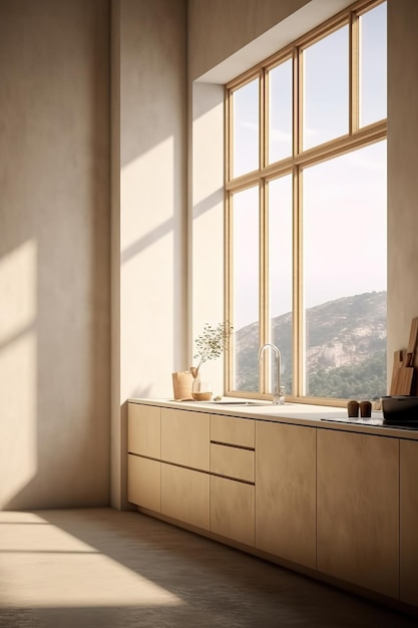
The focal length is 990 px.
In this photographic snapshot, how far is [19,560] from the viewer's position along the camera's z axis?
545cm

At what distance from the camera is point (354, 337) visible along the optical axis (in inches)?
236

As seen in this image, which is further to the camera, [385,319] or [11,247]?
[11,247]

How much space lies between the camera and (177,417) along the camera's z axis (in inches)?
260

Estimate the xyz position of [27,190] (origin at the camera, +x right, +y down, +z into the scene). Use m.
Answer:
(-1.36, -0.93, 7.45)

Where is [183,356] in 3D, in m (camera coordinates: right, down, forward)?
(-0.19, 0.33, 7.70)

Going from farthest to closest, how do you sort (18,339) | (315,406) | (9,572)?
1. (18,339)
2. (315,406)
3. (9,572)

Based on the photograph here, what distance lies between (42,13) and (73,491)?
11.9 feet

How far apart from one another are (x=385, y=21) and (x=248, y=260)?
2265mm

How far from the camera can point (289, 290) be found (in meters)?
6.85

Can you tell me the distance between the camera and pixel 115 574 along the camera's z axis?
16.6ft

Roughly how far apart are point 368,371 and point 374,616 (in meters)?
1.89

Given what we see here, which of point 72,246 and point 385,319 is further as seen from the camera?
point 72,246

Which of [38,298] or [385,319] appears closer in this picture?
[385,319]

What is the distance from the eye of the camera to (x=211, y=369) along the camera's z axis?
25.2ft

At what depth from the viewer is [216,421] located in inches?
238

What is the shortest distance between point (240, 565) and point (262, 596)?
0.74m

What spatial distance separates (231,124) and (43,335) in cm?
219

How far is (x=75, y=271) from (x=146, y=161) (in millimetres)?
1006

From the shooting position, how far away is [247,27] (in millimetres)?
6895

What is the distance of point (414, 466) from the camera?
411 cm

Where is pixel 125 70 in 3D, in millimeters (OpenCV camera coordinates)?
(-635, -1856, 7594)

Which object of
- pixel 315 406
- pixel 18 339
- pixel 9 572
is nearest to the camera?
pixel 9 572
